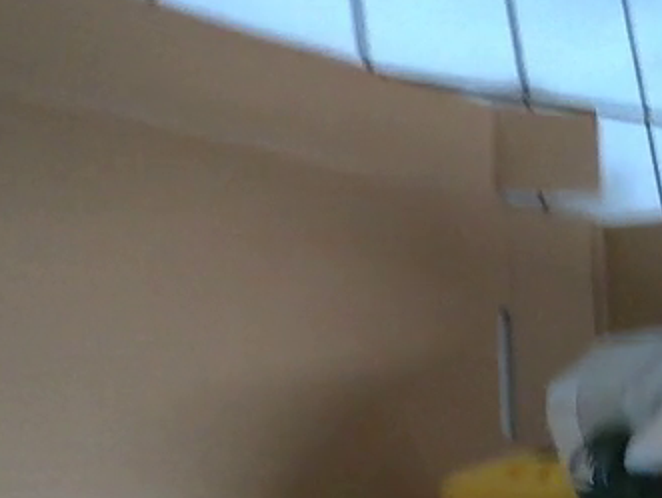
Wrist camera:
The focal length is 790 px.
point (125, 75) observed depth: 11 inches
point (217, 65) distance from lens: 12 inches
depth of point (539, 439): 14 inches
